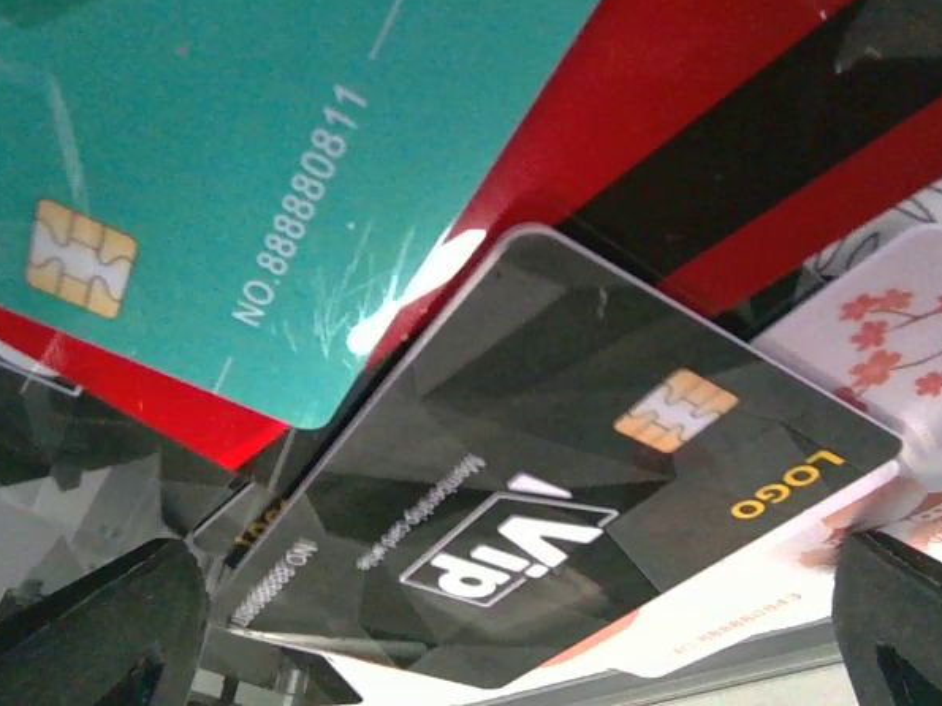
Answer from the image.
### the 3d offset from hand to the black card located at (581,445) in hand frame
A. 0.2 inches to the right; 1.1 inches down; 0.3 inches back
B. 0.2 inches to the right; 1.1 inches up; 0.3 inches back
B

### Sideways and up-down adjustment to point the claw at the teal card located at (176,135)?
A. 1.1 inches to the left; 2.5 inches down
B. 1.1 inches to the left; 2.5 inches up
C. 1.1 inches to the right; 2.5 inches down
D. 1.1 inches to the right; 2.5 inches up
B

### what depth is the teal card located at (176,135) at
A. 2.1 inches
B. 1.0 inches
A

